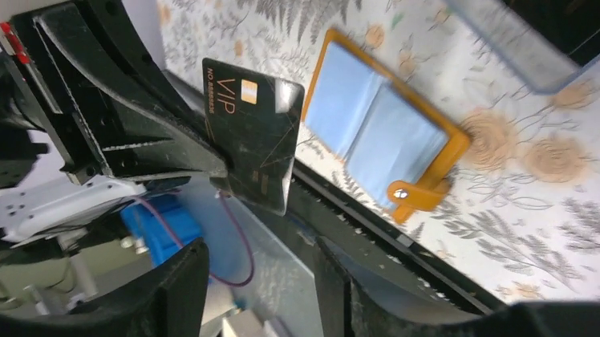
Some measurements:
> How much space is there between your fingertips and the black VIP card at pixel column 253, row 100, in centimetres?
From the end effector fingertips to the black VIP card at pixel column 253, row 100 it is 6.5 centimetres.
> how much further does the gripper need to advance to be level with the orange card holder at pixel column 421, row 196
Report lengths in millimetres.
The fingertips would come level with the orange card holder at pixel column 421, row 196 after a forward move of 87 millimetres.
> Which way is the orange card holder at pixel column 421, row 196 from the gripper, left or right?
The orange card holder at pixel column 421, row 196 is positioned to the gripper's right.
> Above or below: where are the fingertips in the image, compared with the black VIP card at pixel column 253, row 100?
In the image, the fingertips are below the black VIP card at pixel column 253, row 100.
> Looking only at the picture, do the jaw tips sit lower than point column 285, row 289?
No.
